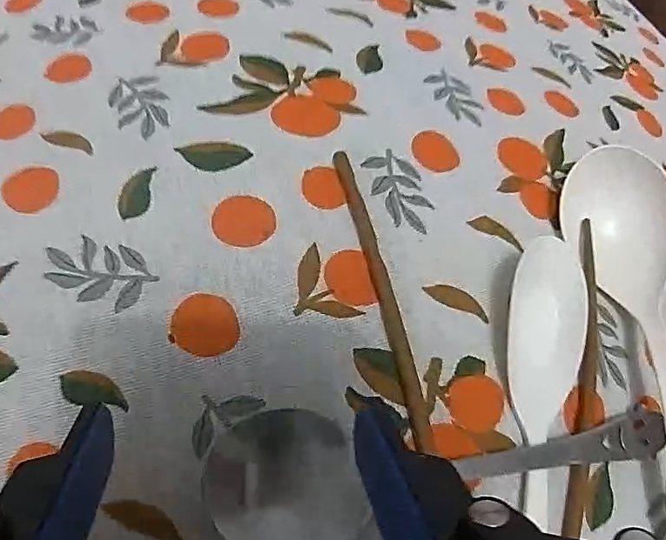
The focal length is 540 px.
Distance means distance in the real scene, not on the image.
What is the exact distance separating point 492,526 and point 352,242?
0.395ft

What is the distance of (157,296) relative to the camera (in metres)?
0.159

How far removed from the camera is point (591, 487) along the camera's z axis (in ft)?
0.518

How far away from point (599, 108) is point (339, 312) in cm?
20.6

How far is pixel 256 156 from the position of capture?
195 millimetres

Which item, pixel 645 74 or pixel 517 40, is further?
pixel 645 74

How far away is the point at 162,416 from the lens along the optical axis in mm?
141

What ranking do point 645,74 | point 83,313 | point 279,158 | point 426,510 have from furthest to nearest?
point 645,74, point 279,158, point 83,313, point 426,510

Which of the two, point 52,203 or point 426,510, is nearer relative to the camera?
point 426,510

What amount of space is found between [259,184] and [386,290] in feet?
0.192

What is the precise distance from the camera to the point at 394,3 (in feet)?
0.891

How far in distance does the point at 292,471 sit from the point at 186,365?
0.144 feet

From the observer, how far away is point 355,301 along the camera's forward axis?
17.3cm

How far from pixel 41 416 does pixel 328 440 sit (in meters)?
0.083

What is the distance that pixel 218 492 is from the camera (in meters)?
0.132

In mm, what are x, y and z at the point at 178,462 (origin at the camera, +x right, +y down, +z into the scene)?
(-41, 53, 136)

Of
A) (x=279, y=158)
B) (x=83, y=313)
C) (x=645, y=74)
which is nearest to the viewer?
(x=83, y=313)

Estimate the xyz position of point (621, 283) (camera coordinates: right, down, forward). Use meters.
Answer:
(0.120, 0.005, 0.198)

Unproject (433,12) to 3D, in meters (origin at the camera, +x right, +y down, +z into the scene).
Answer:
(0.061, -0.144, 0.275)

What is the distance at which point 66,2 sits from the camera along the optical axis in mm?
225

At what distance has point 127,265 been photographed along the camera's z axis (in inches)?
6.37

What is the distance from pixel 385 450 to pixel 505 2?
30.8cm

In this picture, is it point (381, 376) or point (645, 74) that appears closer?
point (381, 376)
